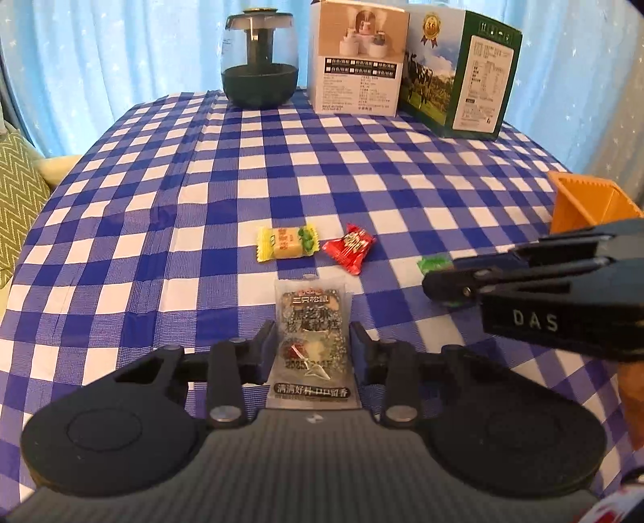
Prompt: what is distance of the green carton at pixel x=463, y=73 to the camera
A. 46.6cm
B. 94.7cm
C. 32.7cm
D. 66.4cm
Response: C.

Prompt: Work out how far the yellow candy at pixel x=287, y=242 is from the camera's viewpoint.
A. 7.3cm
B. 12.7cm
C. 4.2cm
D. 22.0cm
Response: D.

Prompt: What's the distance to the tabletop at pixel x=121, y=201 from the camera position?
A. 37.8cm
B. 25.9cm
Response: B.

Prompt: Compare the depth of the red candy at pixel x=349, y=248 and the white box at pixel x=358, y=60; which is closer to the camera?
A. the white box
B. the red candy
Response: B.

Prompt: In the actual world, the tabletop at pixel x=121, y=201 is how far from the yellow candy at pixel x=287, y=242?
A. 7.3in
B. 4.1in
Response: A.

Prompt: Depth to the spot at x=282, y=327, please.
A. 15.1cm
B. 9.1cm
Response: A.

